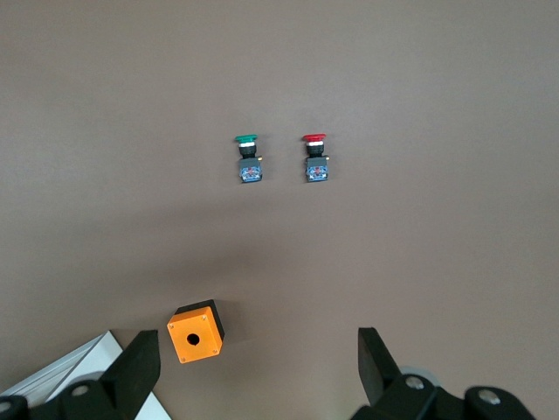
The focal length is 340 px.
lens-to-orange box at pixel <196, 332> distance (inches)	23
